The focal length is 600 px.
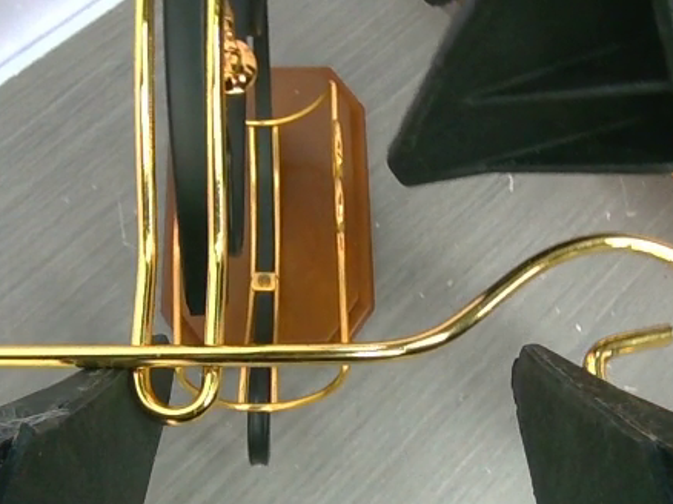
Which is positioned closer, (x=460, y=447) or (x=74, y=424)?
(x=74, y=424)

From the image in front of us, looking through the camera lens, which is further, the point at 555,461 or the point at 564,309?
the point at 564,309

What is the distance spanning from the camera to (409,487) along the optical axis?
366 millimetres

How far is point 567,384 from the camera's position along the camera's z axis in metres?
0.112

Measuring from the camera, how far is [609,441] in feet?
0.306

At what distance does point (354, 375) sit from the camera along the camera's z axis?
387mm

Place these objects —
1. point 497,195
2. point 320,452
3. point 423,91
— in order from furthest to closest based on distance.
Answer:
point 497,195, point 320,452, point 423,91

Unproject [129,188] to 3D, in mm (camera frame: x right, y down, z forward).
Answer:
(-145, -44, 427)

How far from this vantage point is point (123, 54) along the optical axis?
46.2 centimetres

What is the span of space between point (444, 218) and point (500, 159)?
10.47 inches

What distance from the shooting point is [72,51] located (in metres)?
0.462

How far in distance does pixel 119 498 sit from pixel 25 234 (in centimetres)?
35.3

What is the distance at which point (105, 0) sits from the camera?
18.81 inches

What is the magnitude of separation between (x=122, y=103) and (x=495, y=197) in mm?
279

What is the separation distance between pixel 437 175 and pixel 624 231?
305 mm

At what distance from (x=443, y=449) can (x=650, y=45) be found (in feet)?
0.993

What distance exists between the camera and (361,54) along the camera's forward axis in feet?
1.522

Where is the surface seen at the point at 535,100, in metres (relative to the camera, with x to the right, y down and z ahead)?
(0.047, -0.036, 0.142)

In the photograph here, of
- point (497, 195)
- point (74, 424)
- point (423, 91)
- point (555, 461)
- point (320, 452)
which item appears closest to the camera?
point (74, 424)

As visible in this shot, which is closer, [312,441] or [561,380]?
[561,380]

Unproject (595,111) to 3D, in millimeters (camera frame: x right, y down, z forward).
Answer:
(60, -33, 139)

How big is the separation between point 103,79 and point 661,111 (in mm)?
418

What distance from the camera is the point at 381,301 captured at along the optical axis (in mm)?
403
